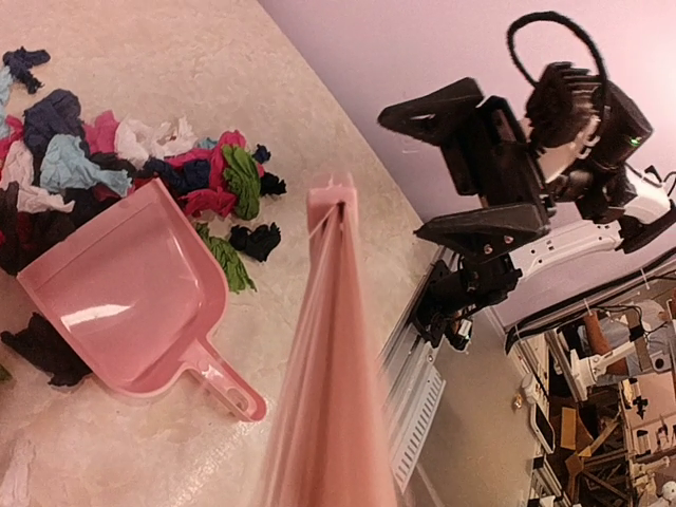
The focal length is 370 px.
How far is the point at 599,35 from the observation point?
0.480 m

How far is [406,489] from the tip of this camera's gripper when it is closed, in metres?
0.372

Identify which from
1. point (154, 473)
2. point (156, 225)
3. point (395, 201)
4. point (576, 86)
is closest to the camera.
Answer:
point (576, 86)

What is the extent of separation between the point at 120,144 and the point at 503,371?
77.6cm

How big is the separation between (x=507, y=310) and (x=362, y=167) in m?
0.469

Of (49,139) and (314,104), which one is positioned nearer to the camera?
(49,139)

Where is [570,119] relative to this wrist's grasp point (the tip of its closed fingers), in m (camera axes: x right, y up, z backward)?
(0.127, 0.125, -0.076)

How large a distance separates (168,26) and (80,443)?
51.9 cm

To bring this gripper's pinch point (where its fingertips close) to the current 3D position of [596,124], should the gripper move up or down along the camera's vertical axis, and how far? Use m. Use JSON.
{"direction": "up", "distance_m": 0.126}

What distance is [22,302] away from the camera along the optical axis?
197 millimetres

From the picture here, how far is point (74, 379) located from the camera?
0.196m

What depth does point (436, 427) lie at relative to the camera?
18.55 inches

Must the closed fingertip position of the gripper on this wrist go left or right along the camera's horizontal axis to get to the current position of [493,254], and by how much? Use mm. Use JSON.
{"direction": "right", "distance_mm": 108}

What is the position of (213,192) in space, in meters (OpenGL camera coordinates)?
(-0.112, 0.055, -0.320)

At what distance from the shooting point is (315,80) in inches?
26.34

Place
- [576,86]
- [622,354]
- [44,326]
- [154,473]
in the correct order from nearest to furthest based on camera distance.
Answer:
[576,86]
[44,326]
[154,473]
[622,354]

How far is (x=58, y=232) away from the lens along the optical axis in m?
0.203

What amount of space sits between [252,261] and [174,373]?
0.527 feet

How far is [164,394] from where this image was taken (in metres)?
0.252

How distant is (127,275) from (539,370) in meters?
1.034

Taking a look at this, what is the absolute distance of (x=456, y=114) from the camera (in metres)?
0.241

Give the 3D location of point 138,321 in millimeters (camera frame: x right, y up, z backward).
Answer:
(-156, -52, -259)

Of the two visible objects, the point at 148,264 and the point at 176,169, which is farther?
the point at 176,169

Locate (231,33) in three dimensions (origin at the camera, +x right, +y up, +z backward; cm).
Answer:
(-18.1, 37.2, -53.7)

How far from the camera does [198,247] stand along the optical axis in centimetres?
29.7

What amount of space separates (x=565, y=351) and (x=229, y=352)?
1307 mm

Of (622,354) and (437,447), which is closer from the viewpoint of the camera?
(437,447)
